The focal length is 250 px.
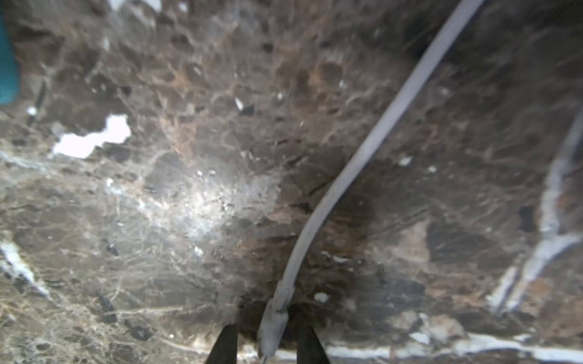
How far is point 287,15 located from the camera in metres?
0.069

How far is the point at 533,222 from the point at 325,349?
0.263 ft

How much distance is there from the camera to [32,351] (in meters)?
0.105

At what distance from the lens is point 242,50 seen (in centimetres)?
7.1

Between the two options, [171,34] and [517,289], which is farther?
[517,289]

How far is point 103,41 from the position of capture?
7.0 centimetres

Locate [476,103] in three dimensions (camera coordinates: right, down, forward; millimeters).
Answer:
(50, -20, 75)

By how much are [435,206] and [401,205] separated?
10 millimetres

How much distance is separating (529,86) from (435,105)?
0.076 feet

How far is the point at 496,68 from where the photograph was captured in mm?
73

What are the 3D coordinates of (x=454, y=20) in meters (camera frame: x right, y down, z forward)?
(0.041, -0.038, 0.069)

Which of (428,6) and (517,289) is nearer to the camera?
(428,6)

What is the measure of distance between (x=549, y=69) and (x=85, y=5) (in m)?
0.128

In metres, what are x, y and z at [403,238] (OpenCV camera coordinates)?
(0.036, 0.018, 0.086)

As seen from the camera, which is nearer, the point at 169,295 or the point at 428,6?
the point at 428,6

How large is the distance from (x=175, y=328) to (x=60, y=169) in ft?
0.239

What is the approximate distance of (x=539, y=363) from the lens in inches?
3.91

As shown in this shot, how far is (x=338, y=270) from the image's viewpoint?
0.296ft

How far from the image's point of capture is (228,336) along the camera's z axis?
7.8cm

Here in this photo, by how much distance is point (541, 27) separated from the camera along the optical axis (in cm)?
7.0

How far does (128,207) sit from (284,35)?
0.244ft
